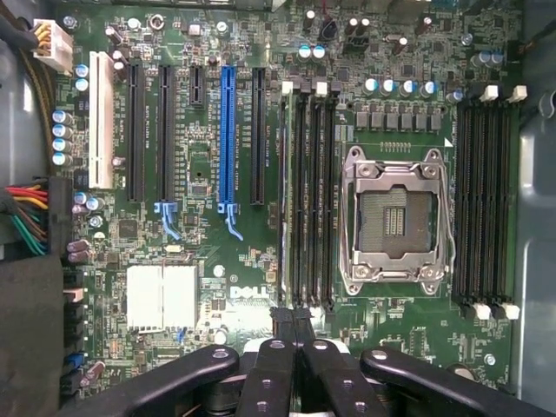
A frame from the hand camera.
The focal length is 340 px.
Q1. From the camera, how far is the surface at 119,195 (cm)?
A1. 23.1 centimetres

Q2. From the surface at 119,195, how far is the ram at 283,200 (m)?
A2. 0.112 metres

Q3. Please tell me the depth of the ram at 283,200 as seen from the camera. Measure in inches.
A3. 9.2 inches

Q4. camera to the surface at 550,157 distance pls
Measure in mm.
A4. 225 millimetres

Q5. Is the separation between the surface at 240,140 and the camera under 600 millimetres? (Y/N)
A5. Y

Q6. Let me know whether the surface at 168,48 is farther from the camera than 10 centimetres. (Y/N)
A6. Y

